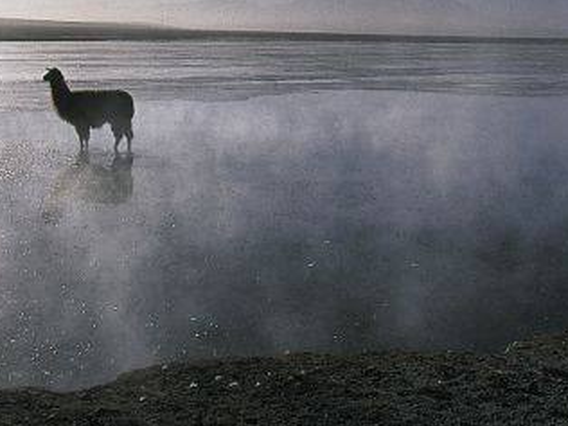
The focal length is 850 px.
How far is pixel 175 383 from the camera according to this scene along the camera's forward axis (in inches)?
226

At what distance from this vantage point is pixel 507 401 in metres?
5.45

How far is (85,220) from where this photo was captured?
1023cm

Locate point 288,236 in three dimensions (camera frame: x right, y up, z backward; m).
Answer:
(0.05, -0.24, -9.63)

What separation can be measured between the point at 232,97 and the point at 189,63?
24042 millimetres

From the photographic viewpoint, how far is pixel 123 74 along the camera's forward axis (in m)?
36.9

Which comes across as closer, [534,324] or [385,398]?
[385,398]

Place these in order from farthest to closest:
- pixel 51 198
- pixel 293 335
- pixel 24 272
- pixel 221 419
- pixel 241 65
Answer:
1. pixel 241 65
2. pixel 51 198
3. pixel 24 272
4. pixel 293 335
5. pixel 221 419

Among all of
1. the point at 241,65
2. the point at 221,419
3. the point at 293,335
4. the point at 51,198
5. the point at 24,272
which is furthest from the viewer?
the point at 241,65

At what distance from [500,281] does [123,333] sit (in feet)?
12.1

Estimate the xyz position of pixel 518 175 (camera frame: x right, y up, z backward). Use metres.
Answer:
(3.78, 0.64, -13.72)

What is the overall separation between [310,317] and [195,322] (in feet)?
3.16

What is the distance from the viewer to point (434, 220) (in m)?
10.6

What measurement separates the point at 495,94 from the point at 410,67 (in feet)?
72.6

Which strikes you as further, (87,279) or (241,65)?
(241,65)

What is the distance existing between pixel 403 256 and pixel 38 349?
4.05 metres

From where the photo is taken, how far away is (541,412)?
208 inches

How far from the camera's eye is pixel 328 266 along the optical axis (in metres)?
8.64

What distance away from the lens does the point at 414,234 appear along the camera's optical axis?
9.86 metres

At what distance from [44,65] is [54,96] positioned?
32861mm

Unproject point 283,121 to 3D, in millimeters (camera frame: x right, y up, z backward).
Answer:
(-21, 2188, -19850)

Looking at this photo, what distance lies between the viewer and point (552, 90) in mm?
31826

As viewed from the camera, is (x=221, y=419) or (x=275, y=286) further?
(x=275, y=286)
